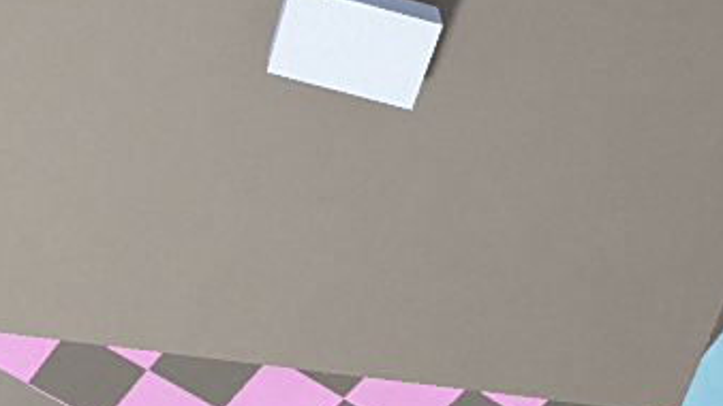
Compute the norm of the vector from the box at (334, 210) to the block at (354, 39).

52 mm.

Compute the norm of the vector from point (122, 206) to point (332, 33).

75 mm.

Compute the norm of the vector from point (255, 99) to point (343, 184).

32 mm.

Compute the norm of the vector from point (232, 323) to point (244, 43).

82 mm.

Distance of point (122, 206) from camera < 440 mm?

Yes.

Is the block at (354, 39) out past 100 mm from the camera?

Yes.

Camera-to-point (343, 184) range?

282 mm.

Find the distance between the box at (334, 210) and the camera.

285 mm.

